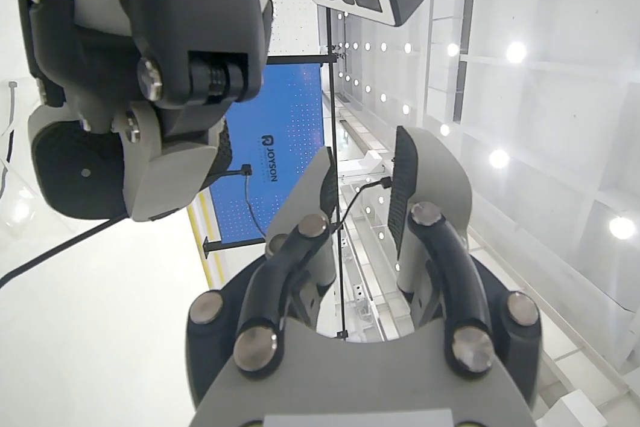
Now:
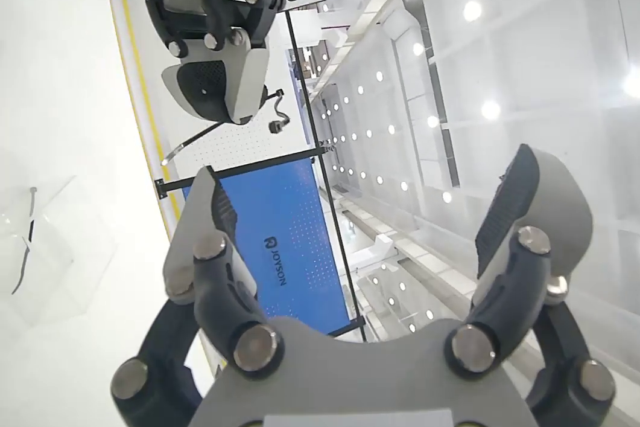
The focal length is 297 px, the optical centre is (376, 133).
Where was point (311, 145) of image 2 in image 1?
[323, 48]
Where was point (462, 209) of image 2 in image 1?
[456, 145]
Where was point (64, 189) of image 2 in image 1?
hidden
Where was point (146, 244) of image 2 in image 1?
hidden
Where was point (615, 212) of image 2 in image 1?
[599, 181]
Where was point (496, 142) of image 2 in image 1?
[508, 87]
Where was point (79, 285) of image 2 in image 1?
hidden
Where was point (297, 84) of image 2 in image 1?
out of view
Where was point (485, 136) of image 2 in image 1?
[499, 79]
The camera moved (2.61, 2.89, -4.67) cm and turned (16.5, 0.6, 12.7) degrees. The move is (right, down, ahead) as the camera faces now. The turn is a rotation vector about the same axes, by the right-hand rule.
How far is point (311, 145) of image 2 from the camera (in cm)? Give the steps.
Same point in image 1: (323, 48)
Lens distortion: small
Without the rotation = (323, 48) rotated by (-16.5, -0.6, -12.7) degrees = (314, 148)
Disparity in x = 314 - 311 = 3 px, too small to triangulate
Estimated depth ~ 160.9 cm
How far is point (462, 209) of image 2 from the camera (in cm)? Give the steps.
Same point in image 1: (456, 145)
Lens distortion: small
Without the rotation = (456, 145) rotated by (-16.5, -0.6, -12.7) degrees = (467, 214)
Disparity in x = 467 - 462 = 5 px, too small to triangulate
Estimated depth ~ 500.1 cm
